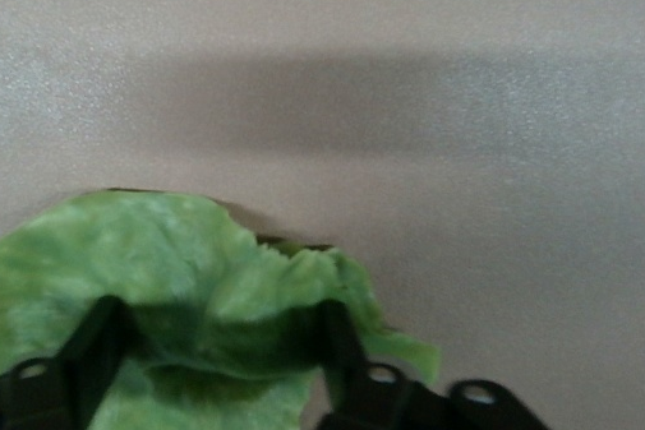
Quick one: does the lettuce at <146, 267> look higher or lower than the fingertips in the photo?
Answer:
higher
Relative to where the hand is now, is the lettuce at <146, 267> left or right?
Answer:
left
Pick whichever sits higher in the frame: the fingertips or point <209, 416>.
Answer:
the fingertips
